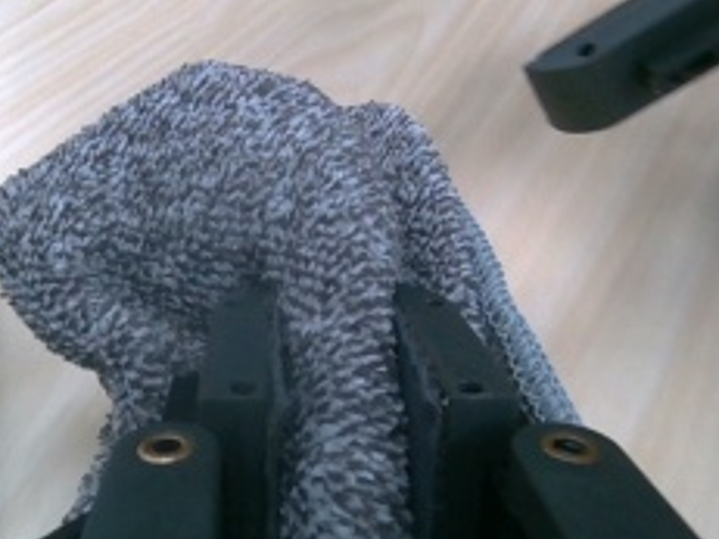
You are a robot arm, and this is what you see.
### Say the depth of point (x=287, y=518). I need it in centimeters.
Roughly 6.9 centimeters.

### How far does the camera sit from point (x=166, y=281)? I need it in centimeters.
Roughly 8.9 centimeters.

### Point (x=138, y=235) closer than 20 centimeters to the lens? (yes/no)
Yes.

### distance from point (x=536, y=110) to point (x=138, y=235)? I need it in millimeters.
Roughly 201 millimeters.

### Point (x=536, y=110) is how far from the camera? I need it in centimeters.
Roughly 26.0 centimeters.

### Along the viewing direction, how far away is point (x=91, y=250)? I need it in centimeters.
Roughly 9.0 centimeters.

